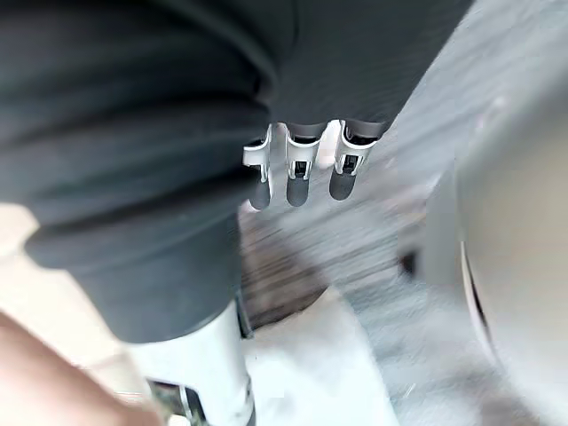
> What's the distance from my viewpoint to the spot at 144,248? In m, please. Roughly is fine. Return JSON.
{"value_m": 0.06}
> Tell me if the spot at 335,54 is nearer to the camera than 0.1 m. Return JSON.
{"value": true}
